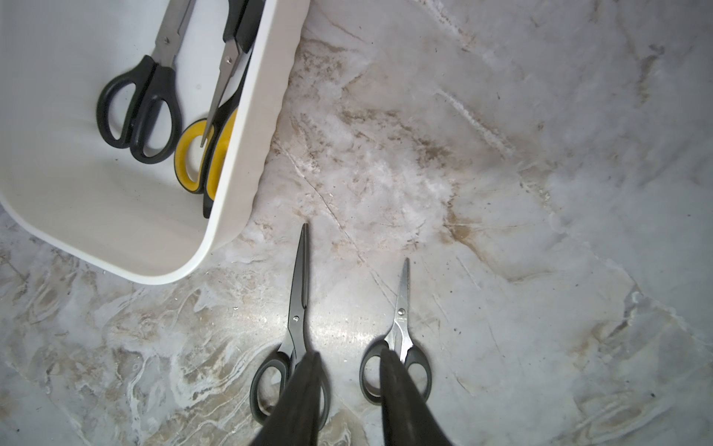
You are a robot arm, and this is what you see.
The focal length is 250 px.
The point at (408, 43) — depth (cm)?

Along the camera's viewing axis, the point at (408, 43) is 18.2cm out.

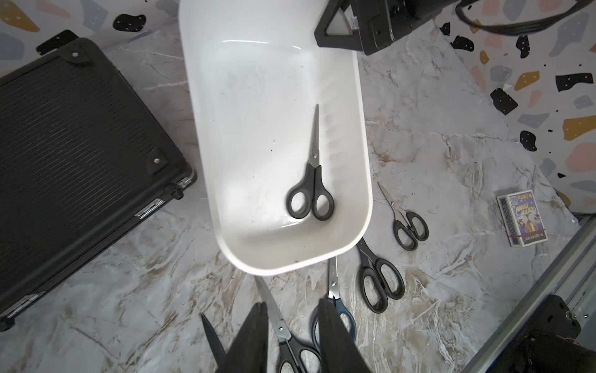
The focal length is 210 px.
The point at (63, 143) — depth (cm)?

Along the camera's viewing axis, the point at (63, 143) is 23.1cm out.

